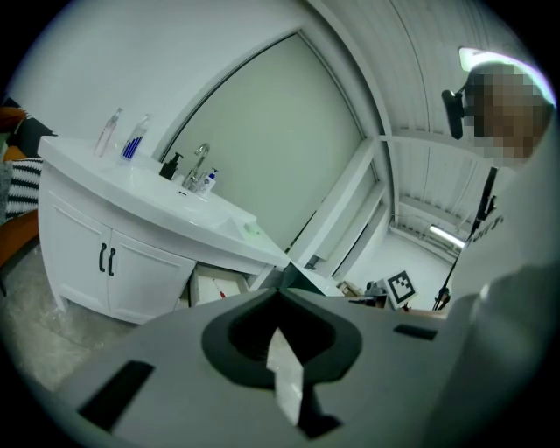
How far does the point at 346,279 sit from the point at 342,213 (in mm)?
1815

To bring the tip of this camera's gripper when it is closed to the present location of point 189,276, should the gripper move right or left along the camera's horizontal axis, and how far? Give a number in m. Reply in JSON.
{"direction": "left", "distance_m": 0.376}

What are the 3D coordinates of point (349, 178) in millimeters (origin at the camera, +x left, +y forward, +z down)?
(-875, 1491, -554)

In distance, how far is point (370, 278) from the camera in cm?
327.3

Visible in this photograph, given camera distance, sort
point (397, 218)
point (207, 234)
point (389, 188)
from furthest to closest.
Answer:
point (397, 218) → point (389, 188) → point (207, 234)

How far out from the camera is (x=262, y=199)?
1181mm

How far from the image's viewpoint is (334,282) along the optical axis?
8.681 feet

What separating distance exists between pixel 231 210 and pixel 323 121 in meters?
1.279

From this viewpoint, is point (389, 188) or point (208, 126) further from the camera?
point (389, 188)

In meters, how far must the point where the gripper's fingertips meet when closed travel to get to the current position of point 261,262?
0.487

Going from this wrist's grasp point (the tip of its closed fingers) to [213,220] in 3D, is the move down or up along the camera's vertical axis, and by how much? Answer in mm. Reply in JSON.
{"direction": "up", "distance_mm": 71}

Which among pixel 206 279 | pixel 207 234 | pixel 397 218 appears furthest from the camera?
pixel 397 218

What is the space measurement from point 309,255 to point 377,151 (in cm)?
190.5

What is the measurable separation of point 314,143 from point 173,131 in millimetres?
1205

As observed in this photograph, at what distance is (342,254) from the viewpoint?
2.171 meters

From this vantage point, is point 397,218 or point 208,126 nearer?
point 208,126

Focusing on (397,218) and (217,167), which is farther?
(397,218)

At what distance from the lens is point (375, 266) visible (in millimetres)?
3309

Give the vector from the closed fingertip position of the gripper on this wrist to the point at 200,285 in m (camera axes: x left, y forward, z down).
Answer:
(0.335, 0.362, 0.207)

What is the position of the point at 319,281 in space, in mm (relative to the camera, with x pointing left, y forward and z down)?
(-535, 1627, 772)

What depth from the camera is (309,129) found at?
110.1 cm

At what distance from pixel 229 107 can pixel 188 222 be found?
0.924 m

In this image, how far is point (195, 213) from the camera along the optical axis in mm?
636

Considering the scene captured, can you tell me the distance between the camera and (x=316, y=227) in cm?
155.1

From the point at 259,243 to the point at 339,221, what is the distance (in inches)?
69.98

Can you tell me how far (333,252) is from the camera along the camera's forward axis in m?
2.267

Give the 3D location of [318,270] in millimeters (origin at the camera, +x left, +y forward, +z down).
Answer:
(-734, 2320, 888)
